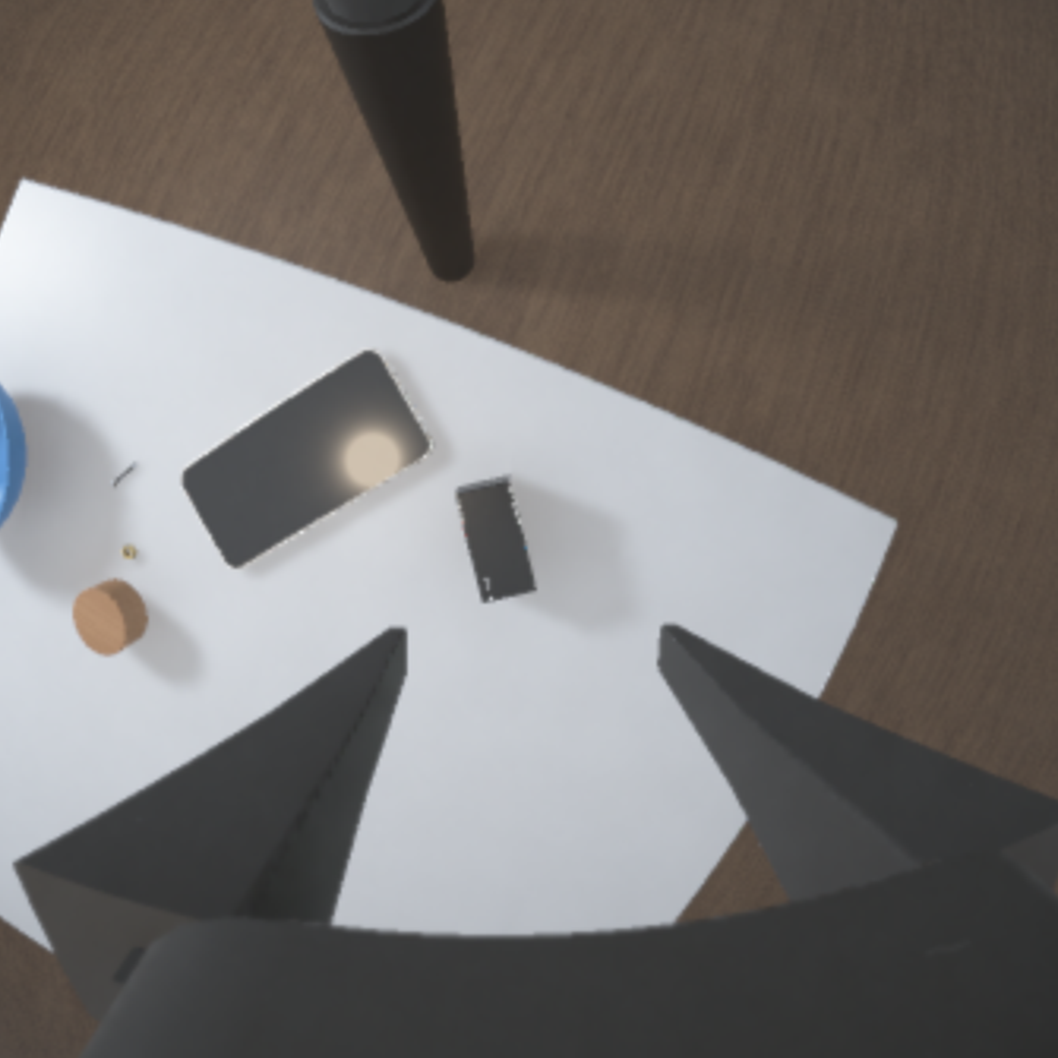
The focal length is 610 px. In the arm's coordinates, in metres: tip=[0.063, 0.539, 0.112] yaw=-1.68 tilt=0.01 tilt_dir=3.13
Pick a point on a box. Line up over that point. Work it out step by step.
Box: at (494, 538)
Going straight down, the gripper lands at: (512, 521)
Offset right in the picture ≈ -0.009 m
Offset up in the picture ≈ -0.009 m
Picture right, in the arm's axes = (cos(yaw), sin(yaw)) = (cos(-1.68), sin(-1.68)) = (-0.109, -0.994)
Picture up, in the arm's axes = (-sin(yaw), cos(yaw)) = (0.994, -0.109)
Move = offset right × picture right + offset up × picture up = -0.009 × (-0.109, -0.994) + (-0.009) × (0.994, -0.109) = (-0.008, 0.010) m
New position = tip + move = (0.063, 0.539) + (-0.008, 0.010) = (0.055, 0.549) m
Length of the move = √((-0.008)² + 0.010²) = 0.013 m
Lined up before moving (within 0.02 m)? 0.013 < 0.02, so yes
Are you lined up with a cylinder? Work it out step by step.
Cylinder: at (108, 617)
Going straight down, the gripper lands at: (512, 521)
Offset right in the picture ≈ -0.266 m
Offset up in the picture ≈ -0.072 m
Picture right, in the arm's axes = (cos(yaw), sin(yaw)) = (cos(-1.68), sin(-1.68)) = (-0.109, -0.994)
Picture up, in the arm's axes = (-sin(yaw), cos(yaw)) = (0.994, -0.109)
Move = offset right × picture right + offset up × picture up = -0.266 × (-0.109, -0.994) + (-0.072) × (0.994, -0.109) = (-0.043, 0.272) m
New position = tip + move = (0.063, 0.539) + (-0.043, 0.272) = (0.020, 0.811) m
Length of the move = √((-0.043)² + 0.272²) = 0.275 m
Lined up (within 0.02 m)? 0.275 ≥ 0.02, so no
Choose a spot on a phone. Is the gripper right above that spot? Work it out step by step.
Phone: at (304, 459)
Going straight down, the gripper lands at: (512, 521)
Offset right in the picture ≈ -0.124 m
Offset up in the picture ≈ 0.032 m
Picture right, in the arm's axes = (cos(yaw), sin(yaw)) = (cos(-1.68), sin(-1.68)) = (-0.109, -0.994)
Picture up, in the arm's axes = (-sin(yaw), cos(yaw)) = (0.994, -0.109)
Move = offset right × picture right + offset up × picture up = -0.124 × (-0.109, -0.994) + 0.032 × (0.994, -0.109) = (0.045, 0.120) m
New position = tip + move = (0.063, 0.539) + (0.045, 0.120) = (0.108, 0.659) m
Length of the move = √(0.045² + 0.120²) = 0.128 m
Lined up (within 0.02 m)? 0.128 ≥ 0.02, so no
